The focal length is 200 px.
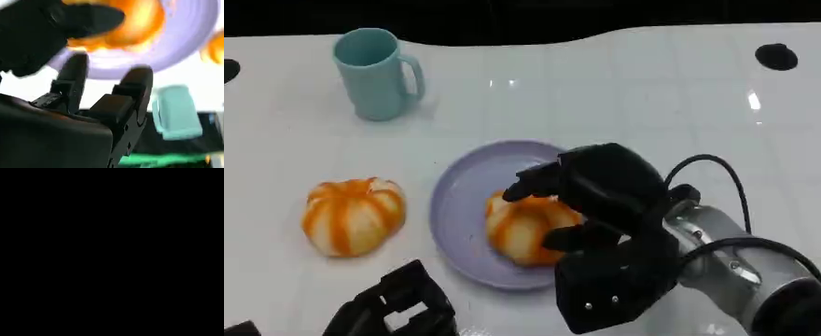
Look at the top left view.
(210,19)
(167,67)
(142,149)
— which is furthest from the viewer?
(142,149)

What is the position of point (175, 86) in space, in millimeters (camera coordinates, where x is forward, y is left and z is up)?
(391, -125, -4)

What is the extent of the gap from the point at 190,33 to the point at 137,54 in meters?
0.068

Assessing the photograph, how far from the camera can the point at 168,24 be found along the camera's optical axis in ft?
0.705

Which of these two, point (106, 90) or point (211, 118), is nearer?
point (106, 90)

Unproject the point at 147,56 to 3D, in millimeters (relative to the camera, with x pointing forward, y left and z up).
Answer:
(259, -46, 36)

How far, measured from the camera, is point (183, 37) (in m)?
0.231

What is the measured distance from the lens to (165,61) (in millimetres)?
258

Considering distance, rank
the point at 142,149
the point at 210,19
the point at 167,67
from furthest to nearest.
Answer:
the point at 142,149, the point at 167,67, the point at 210,19

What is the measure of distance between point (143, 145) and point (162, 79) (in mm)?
486

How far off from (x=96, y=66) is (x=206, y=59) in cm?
16.3

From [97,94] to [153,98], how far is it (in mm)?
127

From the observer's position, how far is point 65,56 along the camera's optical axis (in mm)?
239

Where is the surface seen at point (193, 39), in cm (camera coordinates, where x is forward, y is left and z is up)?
(22.9, -9.6, 5.3)

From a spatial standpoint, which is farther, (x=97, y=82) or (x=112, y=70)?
(x=97, y=82)

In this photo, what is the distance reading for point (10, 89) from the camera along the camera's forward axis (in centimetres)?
34.4

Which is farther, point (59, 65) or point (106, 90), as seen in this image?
point (106, 90)

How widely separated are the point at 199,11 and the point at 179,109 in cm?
21.1

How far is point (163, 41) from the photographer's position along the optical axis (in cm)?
23.7

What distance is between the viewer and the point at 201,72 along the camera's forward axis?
351 millimetres

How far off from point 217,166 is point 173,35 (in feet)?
7.818

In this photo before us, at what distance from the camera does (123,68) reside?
274mm

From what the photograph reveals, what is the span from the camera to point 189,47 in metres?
0.237
